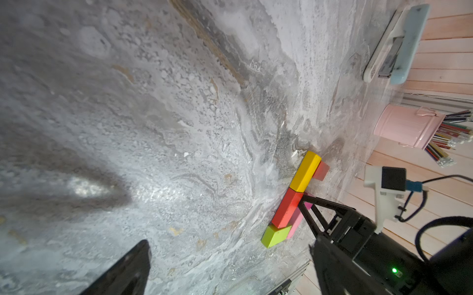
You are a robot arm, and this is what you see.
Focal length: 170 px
> How far is the yellow block at x=311, y=161 from the end of the gripper fingers? Spell it out.
nineteen centimetres
> Compute the lateral displacement of the lime green block at x=275, y=235 from the center of the fingertips. Spell it out.
right seven centimetres
> Please report the left/right offset of the light pink block at x=294, y=221 from the gripper. Spell it out.
right eleven centimetres
> How far forward is the lime green block at x=275, y=235, measured from the fingertips along where the gripper points? Spell it out.
eleven centimetres
> quick check: the red block at x=293, y=197 left or right of the tool tip
right
> Looking down the gripper's axis, how far ahead of the tips is the light pink block at x=294, y=221? Spell it out.
fifteen centimetres
